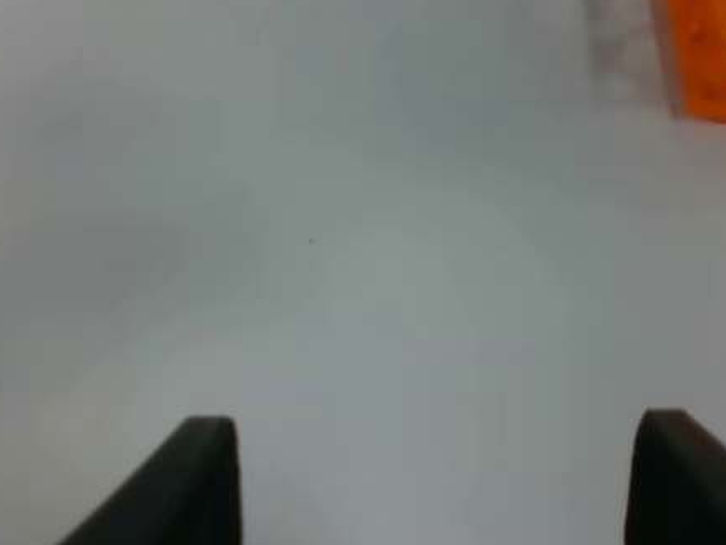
**Which is closer to where the photo was taken from, point (610, 54) or point (366, 484)?**
Point (366, 484), by the look of it.

**In this photo, does point (419, 324) lie less than 80 centimetres from the point the shot was taken from? Answer yes or no.**
Yes.

**Does the camera see point (642, 270) from a shorter distance than point (102, 432)? Answer yes or no.**
No.

**How far away from the viewer does point (554, 256) sit? A rough figure will do.**
Its depth is about 44 centimetres.

**How far apart, point to point, are point (610, 54) and point (102, 432)? A rough figure will do.**
My estimate is 44 centimetres.

**Find the depth of point (570, 378). A rough figure will do.**
Its depth is about 41 centimetres.

